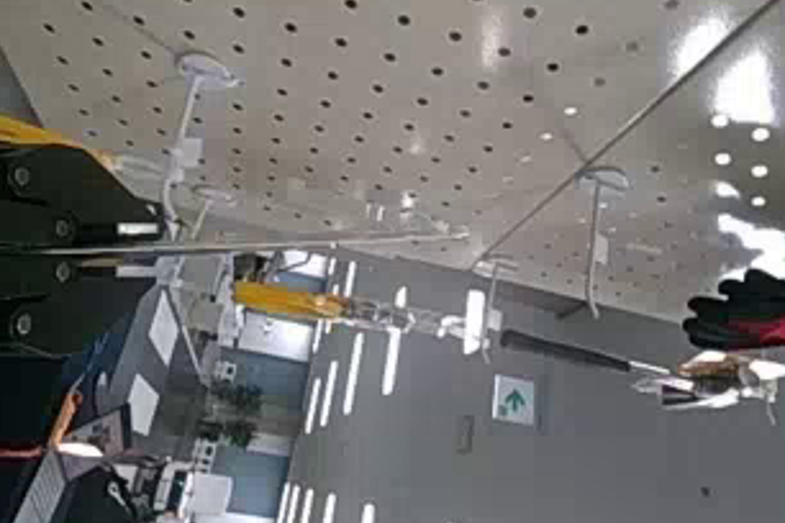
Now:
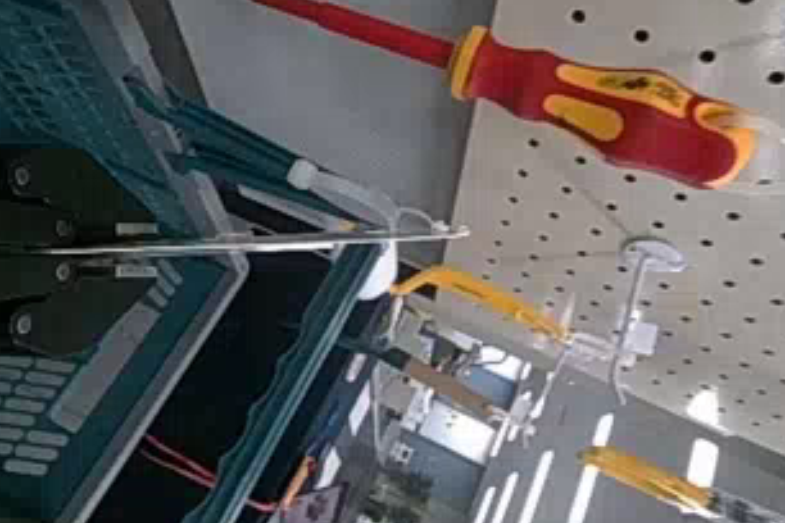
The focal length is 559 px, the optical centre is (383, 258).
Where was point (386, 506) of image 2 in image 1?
[221, 424]
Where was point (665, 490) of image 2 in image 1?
[306, 308]
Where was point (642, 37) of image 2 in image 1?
out of view
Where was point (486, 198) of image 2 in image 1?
[25, 33]
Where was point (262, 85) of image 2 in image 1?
out of view
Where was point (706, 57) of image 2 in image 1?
out of view
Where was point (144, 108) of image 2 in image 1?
out of view
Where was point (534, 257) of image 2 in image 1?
[120, 100]
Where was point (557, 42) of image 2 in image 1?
out of view
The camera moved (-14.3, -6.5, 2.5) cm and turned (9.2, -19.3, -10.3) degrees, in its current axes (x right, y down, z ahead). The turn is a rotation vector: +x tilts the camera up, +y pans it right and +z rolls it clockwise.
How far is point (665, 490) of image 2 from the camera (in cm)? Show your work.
In image 1: (306, 308)
Lens distortion: small
Without the rotation = (306, 308) rotated by (-9.2, 19.3, 10.3) degrees = (480, 404)
Parallax in x = 480 - 665 = -185 px
Pixels from centre = 480 - 383 = 97 px
Depth = (focal length · move right - pixels from centre · move ahead) / parallax = (559 · (-14.3) - 97 · 2.5) / (-185) = (-7993.7 - 242.5) / (-185) = -8236.2 / (-185) = 44.5 cm
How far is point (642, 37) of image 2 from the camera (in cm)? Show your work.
In image 1: out of view, so can't triangulate
Estimated depth ≈ 24.9 cm
